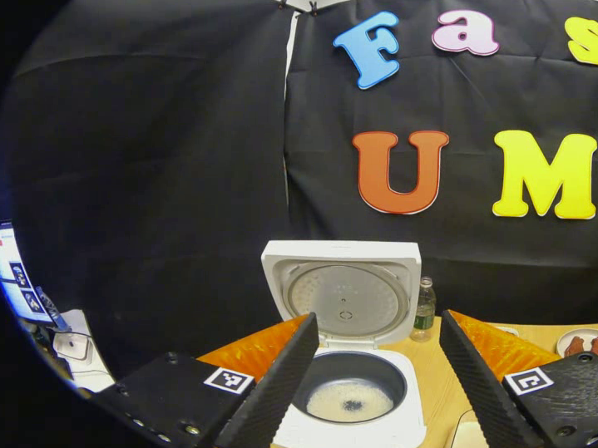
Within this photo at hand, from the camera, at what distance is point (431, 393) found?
0.388 metres

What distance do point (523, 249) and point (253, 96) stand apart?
3.473 feet

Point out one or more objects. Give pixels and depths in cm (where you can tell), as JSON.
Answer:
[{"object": "plate", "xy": [587, 339], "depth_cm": 29.5}, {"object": "small water bottle", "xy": [424, 308]}, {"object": "flat pale container", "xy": [468, 445]}, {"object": "table", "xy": [441, 397], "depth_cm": 36.8}, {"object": "rice cooker", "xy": [349, 389], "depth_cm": 41.3}]

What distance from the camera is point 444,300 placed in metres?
0.736

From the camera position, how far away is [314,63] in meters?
0.839

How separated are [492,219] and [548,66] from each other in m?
0.598

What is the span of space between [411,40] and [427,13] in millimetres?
150

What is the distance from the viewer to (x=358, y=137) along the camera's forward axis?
0.809 metres

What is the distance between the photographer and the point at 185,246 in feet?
2.628

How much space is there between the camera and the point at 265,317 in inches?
38.65

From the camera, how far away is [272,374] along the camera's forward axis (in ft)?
0.301

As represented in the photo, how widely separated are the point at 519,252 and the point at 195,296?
3.385 ft

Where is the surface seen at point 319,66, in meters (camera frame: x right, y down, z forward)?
(0.029, -0.660, 0.832)

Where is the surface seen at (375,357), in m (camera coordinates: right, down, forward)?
(0.110, 0.267, 0.395)

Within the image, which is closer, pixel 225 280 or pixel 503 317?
pixel 503 317

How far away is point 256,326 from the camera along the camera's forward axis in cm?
96.0

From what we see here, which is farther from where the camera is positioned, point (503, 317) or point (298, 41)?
point (298, 41)

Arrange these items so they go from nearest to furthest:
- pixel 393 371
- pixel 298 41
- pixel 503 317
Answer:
pixel 393 371 < pixel 503 317 < pixel 298 41
